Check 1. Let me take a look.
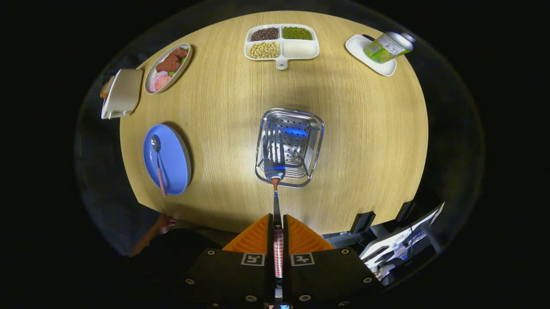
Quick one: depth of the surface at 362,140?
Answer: 24.5 cm.
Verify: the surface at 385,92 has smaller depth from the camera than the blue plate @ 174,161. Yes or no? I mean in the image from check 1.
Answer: Yes
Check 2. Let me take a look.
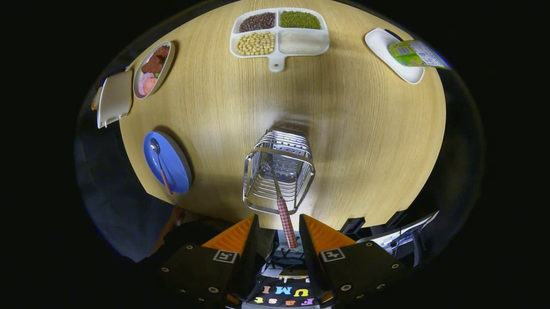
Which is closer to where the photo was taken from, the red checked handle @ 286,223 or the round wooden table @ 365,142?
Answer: The red checked handle is in front.
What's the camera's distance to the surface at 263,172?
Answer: Depth: 24.1 cm.
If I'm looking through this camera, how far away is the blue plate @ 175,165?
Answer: Its depth is about 30.7 cm.
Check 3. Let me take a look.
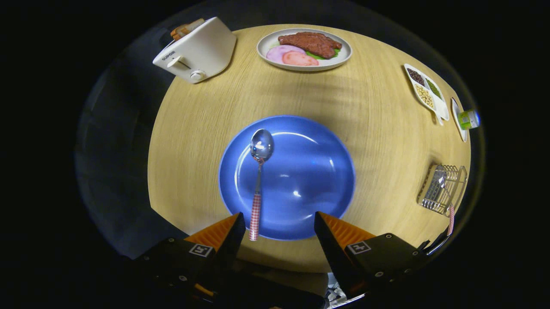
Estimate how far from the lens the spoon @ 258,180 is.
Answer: Approximately 21.7 cm.
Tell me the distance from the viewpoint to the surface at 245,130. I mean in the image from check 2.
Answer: Maybe 23.3 cm.
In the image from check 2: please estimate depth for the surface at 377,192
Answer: I'd say 26.0 cm.
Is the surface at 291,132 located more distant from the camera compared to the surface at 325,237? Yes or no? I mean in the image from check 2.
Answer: Yes
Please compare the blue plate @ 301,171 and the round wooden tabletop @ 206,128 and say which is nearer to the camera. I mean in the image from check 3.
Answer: Going with the blue plate.
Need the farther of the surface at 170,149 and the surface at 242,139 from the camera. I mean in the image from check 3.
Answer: That's the surface at 170,149.
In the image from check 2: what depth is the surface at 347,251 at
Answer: 6.1 cm from the camera.
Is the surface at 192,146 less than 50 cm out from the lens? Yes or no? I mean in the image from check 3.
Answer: Yes
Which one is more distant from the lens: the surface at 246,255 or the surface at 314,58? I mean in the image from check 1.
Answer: The more distant is the surface at 314,58.
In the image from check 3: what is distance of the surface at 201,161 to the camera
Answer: The camera is 25.9 cm from the surface at 201,161.
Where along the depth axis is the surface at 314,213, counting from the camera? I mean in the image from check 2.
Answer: It's 32.3 cm away.
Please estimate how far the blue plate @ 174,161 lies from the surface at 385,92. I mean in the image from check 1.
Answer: That's roughly 53.8 cm.
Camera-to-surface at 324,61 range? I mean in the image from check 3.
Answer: Maybe 19.9 cm.
